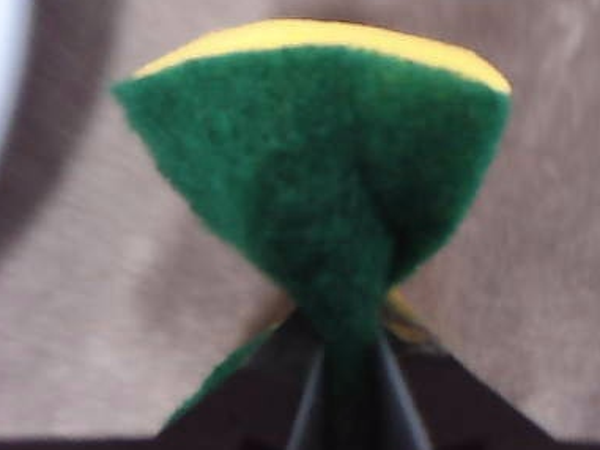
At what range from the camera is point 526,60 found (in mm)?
153

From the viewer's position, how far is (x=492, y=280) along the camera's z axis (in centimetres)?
15.6

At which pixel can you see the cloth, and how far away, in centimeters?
(323,159), 11.8 centimeters

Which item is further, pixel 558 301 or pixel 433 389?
pixel 558 301

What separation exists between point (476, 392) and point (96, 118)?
0.355 ft

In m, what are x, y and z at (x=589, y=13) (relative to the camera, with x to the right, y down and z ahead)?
(0.065, -0.047, 0.152)

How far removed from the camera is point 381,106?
12.3 cm

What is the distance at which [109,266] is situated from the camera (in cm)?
16.3

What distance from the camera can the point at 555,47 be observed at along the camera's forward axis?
15.3 centimetres

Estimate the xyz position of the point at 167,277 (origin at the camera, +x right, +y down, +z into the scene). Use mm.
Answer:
(-29, 12, 162)

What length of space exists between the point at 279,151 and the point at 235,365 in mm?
36

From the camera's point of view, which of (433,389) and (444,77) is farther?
(444,77)

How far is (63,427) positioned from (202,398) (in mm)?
85

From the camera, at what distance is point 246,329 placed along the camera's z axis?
161 millimetres

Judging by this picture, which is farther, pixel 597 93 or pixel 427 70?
pixel 597 93

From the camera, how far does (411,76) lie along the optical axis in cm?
12.5

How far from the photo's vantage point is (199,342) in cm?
16.2

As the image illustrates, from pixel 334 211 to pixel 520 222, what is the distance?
58 mm
